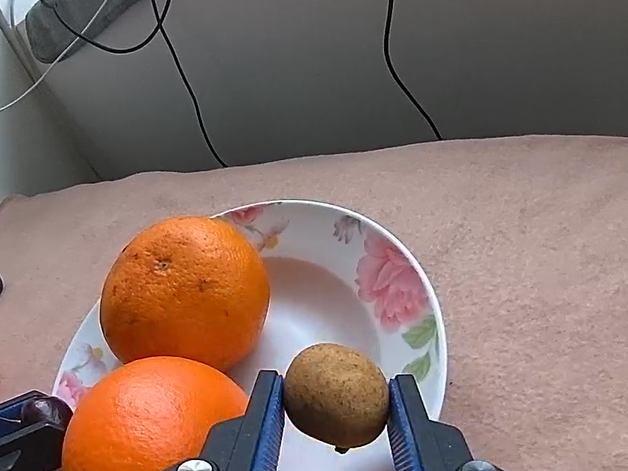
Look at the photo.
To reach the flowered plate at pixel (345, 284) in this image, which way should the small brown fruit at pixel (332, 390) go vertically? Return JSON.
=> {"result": "up"}
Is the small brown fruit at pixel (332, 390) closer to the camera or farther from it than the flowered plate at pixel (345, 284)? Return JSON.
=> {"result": "closer"}
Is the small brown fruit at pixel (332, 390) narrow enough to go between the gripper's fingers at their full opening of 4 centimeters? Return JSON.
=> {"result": true}
